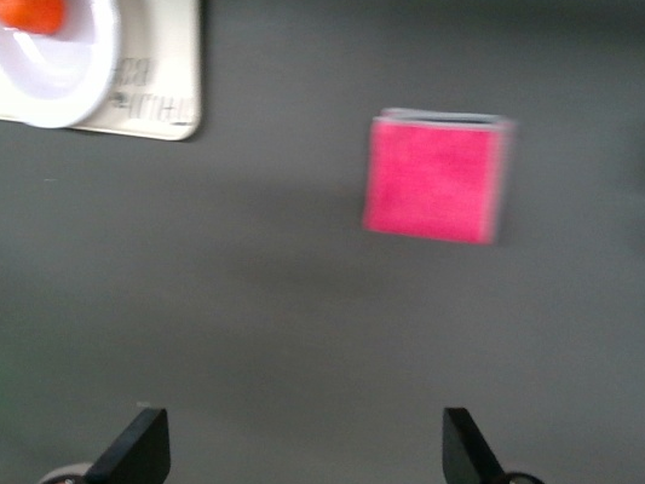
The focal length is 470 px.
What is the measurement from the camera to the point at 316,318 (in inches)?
21.52

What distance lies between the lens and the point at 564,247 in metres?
0.443

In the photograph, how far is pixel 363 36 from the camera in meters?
0.453

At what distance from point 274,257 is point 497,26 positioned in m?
0.323

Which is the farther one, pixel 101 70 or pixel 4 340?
pixel 4 340

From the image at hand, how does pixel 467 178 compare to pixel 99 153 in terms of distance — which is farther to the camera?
pixel 99 153

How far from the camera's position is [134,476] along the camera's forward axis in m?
0.125

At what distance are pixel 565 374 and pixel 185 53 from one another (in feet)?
1.719

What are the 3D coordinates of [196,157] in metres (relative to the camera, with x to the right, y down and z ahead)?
(-0.144, -0.096, 0.541)

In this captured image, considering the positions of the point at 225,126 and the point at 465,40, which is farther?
the point at 225,126

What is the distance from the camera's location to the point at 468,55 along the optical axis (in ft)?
1.406

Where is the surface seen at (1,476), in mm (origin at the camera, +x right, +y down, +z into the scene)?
(-576, 421, 824)

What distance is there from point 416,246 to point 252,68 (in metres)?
0.253

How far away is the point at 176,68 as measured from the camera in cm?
51.8

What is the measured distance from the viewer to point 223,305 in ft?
1.909

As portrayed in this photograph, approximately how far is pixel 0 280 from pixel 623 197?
807 millimetres

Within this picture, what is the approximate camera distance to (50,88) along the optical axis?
0.577 meters
